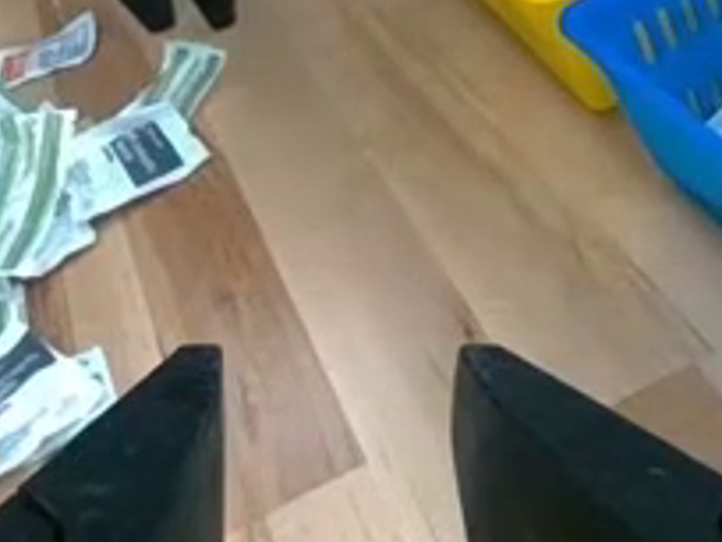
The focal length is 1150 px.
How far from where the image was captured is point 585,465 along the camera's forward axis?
80 millimetres

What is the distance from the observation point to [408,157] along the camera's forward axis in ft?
1.239

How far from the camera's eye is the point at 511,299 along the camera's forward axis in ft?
1.057

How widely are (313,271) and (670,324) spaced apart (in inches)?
4.36

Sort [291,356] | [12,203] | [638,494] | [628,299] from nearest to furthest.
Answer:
[638,494], [628,299], [291,356], [12,203]

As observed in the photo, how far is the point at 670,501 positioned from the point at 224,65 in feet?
1.317

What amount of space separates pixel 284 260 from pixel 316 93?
0.085 m

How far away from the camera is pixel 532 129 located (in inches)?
14.44

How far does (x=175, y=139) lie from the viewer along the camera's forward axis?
1.407 feet

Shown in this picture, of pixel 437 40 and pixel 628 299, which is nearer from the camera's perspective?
pixel 628 299

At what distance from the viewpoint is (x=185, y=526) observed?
7.7 centimetres

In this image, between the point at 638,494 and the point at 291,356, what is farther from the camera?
the point at 291,356

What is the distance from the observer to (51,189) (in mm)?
429

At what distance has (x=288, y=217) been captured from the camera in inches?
14.93

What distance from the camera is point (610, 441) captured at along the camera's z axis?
0.085 meters

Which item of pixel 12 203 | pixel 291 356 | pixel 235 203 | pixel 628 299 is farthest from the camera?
pixel 12 203

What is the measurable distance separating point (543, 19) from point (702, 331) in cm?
9.6

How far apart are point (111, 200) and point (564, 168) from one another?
16.6 cm

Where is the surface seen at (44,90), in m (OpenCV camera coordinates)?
(-0.142, -0.081, 0.498)

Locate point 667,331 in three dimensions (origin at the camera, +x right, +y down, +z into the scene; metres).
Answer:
(0.076, 0.014, 0.297)

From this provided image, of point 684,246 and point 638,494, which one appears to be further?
point 684,246

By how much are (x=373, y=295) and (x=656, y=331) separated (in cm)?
8.2

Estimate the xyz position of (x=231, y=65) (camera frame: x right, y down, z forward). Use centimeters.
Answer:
(-5.3, -8.4, 45.7)
